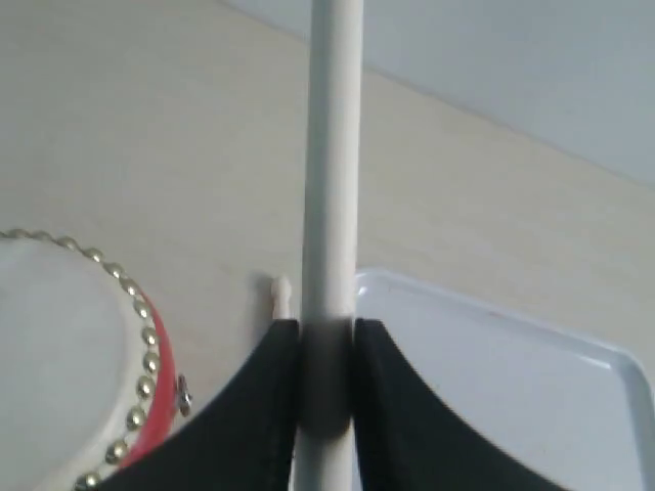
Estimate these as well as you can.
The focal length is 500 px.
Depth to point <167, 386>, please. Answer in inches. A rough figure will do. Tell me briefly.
Looking through the camera, point <167, 386> is about 9 inches away.
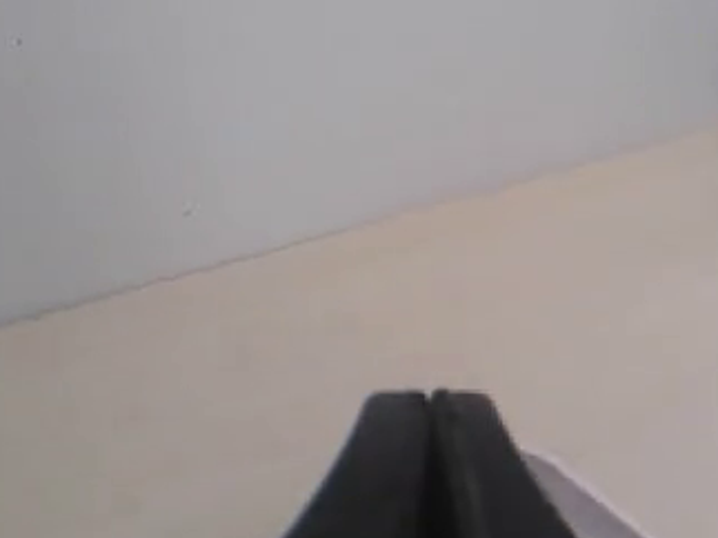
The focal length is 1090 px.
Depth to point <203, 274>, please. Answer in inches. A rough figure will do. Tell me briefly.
Looking through the camera, point <203, 274> is about 27 inches away.
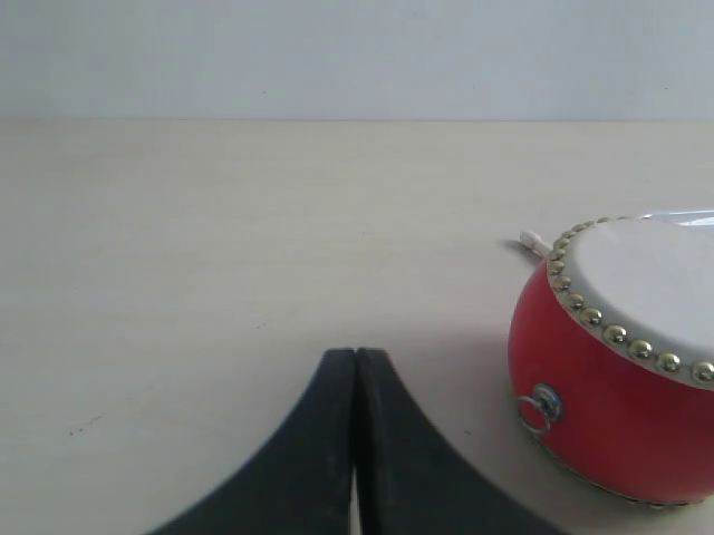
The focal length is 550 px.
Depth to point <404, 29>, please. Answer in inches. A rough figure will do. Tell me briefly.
Looking through the camera, point <404, 29> is about 25 inches away.
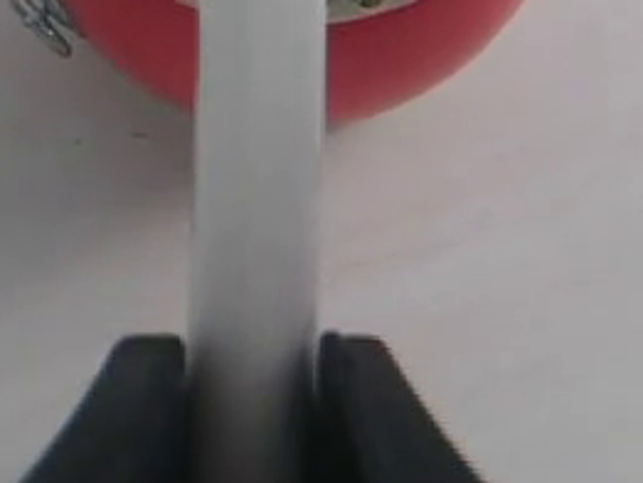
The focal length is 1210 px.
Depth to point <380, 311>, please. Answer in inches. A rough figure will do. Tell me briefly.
Looking through the camera, point <380, 311> is about 13 inches away.
